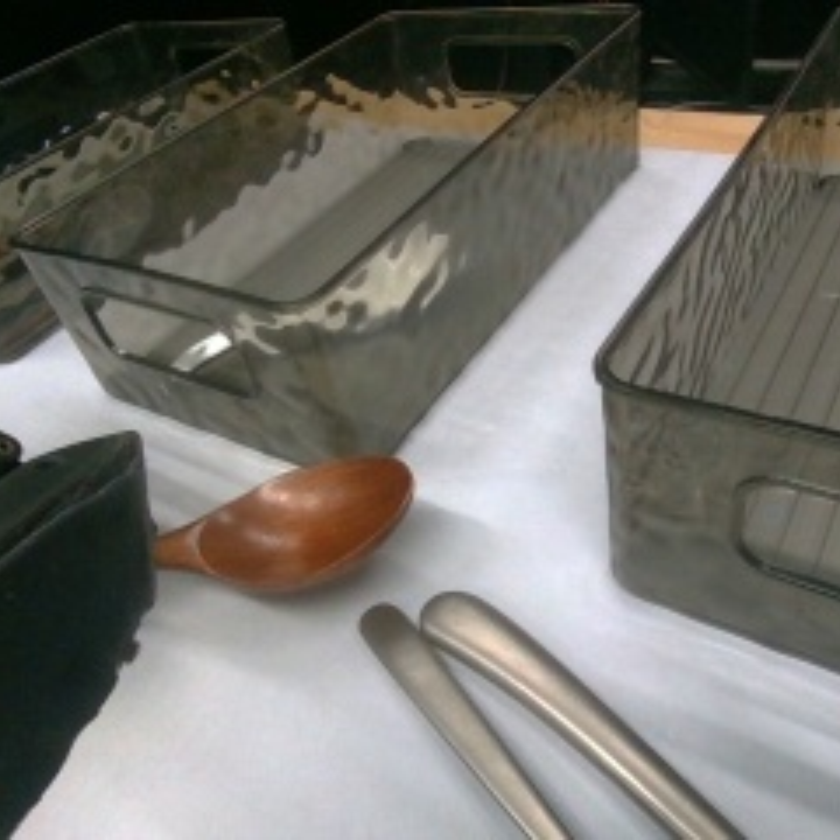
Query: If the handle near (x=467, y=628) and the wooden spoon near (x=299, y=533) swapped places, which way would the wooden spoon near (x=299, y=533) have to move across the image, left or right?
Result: Right.
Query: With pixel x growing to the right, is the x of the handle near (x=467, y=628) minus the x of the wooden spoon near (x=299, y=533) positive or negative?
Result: Positive.
